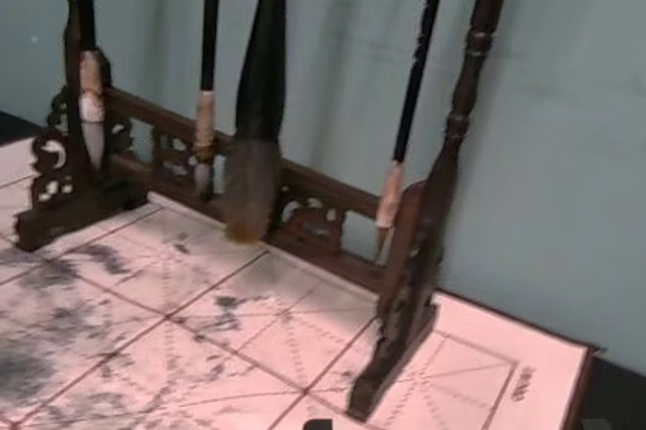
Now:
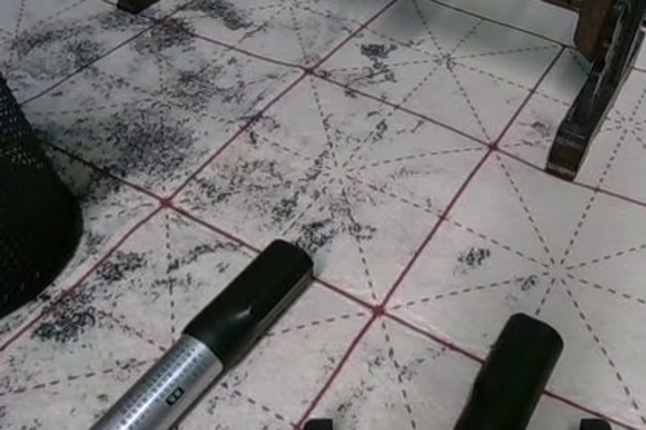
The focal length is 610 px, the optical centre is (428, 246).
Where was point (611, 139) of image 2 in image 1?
[401, 389]
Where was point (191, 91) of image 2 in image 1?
[62, 326]
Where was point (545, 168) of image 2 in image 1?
[344, 412]
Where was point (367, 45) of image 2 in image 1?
[222, 297]
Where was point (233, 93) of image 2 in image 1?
[99, 330]
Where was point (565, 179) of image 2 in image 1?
[358, 422]
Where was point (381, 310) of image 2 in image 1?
out of view
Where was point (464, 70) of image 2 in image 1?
[297, 324]
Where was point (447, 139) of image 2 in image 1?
[269, 383]
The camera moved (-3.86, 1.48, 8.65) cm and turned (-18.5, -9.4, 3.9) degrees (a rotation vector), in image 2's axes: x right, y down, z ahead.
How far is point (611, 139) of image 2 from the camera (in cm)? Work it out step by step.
In image 1: (401, 389)
Lens distortion: small
Corrected for the turn = (401, 389) rotated by (18.5, 9.4, -3.9) degrees = (505, 187)
Parallax in x = 505 - 611 = -106 px
Pixels from centre = 505 - 428 = 77 px
Depth = (focal length * move right - pixels from centre * move ahead) / parallax = (610 * (-3.86) - 77 * 8.65) / (-106) = (-2354.6 - 666.05) / (-106) = -3020.65 / (-106) = 28.5 cm
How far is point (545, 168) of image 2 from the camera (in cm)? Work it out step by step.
In image 1: (344, 412)
Lens distortion: small
Corrected for the turn = (344, 412) rotated by (18.5, 9.4, -3.9) degrees = (451, 212)
Parallax in x = 451 - 545 = -94 px
Pixels from centre = 451 - 428 = 23 px
Depth = (focal length * move right - pixels from centre * move ahead) / parallax = (610 * (-3.86) - 23 * 8.65) / (-94) = (-2354.6 - 198.95) / (-94) = -2553.55 / (-94) = 27.2 cm
